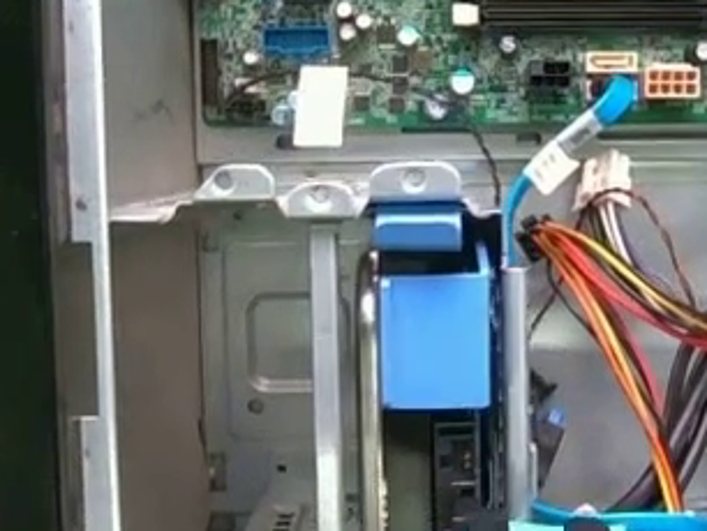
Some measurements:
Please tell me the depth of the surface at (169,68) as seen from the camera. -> The depth is 29cm.
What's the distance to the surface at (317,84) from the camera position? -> Its depth is about 26cm.
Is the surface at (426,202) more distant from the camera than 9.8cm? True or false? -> True.
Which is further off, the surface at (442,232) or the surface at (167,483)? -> The surface at (167,483) is the farther one.
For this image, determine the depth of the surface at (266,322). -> Around 34cm.
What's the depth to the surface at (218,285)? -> 34cm.
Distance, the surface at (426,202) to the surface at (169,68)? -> Estimated: 14cm.
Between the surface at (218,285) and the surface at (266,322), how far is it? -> approx 2cm
